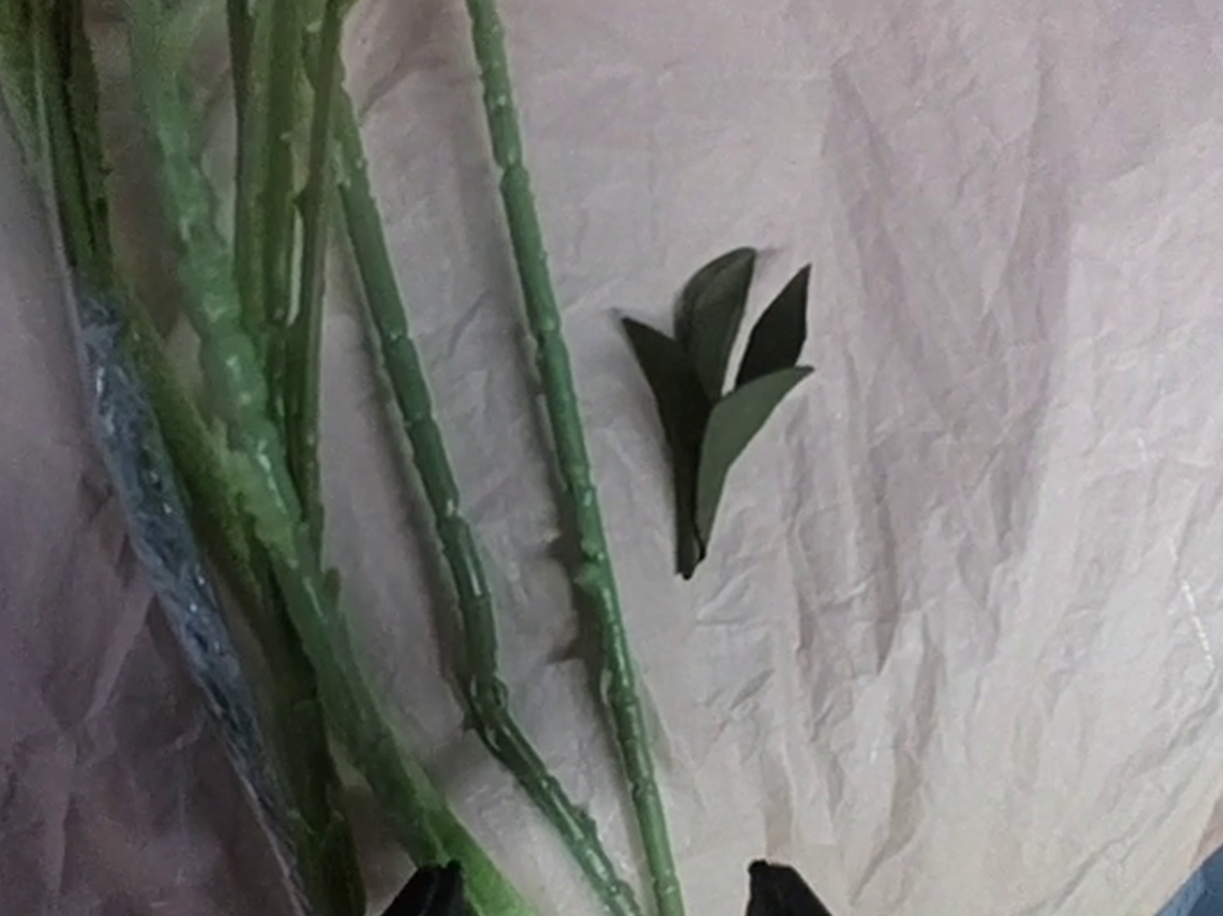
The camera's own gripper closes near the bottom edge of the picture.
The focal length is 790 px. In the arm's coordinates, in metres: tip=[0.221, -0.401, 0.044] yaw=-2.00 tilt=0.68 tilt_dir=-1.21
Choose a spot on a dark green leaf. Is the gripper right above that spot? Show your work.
Dark green leaf: pixel (741, 411)
Going straight down, the gripper lands at: (508, 818)
Error right in the picture ~ 0.029 m
Error up in the picture ~ 0.066 m
Picture right, in the arm's axes = (cos(yaw), sin(yaw)) = (cos(-2.00), sin(-2.00)) = (-0.416, -0.909)
Picture up, in the arm's axes = (-sin(yaw), cos(yaw)) = (0.909, -0.416)
Move = error right * picture right + error up * picture up = 0.029 * (-0.416, -0.909) + 0.066 * (0.909, -0.416) = (0.048, -0.054) m
Goal = tip + move = (0.221, -0.401) + (0.048, -0.054) = (0.269, -0.455) m
Length of the move = sqrt(0.048**2 + (-0.054)**2) = 0.072 m
Lined up (within 0.02 m)? 0.072 >= 0.02, so no
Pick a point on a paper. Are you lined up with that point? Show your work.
Paper: pixel (988, 658)
Going straight down, the gripper lands at: (508, 818)
Error right in the picture ~ 0.089 m
Error up in the picture ~ 0.022 m
Picture right, in the arm's axes = (cos(yaw), sin(yaw)) = (cos(-2.00), sin(-2.00)) = (-0.416, -0.909)
Picture up, in the arm's axes = (-sin(yaw), cos(yaw)) = (0.909, -0.416)
Move = error right * picture right + error up * picture up = 0.089 * (-0.416, -0.909) + 0.022 * (0.909, -0.416) = (-0.017, -0.090) m
Goal = tip + move = (0.221, -0.401) + (-0.017, -0.090) = (0.204, -0.491) m
Length of the move = sqrt((-0.017)**2 + (-0.090)**2) = 0.092 m
Lined up (within 0.02 m)? 0.092 >= 0.02, so no
